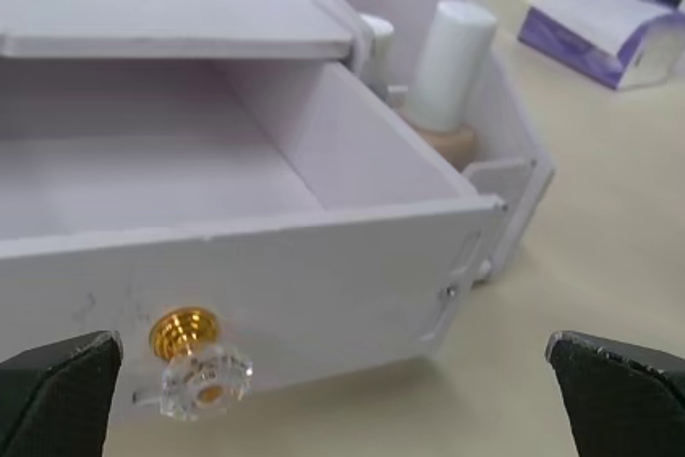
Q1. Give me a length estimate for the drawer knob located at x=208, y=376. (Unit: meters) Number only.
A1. 0.021

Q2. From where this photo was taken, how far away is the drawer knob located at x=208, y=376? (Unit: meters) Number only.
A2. 0.123

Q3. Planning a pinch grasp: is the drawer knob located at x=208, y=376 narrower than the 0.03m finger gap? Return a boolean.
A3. True

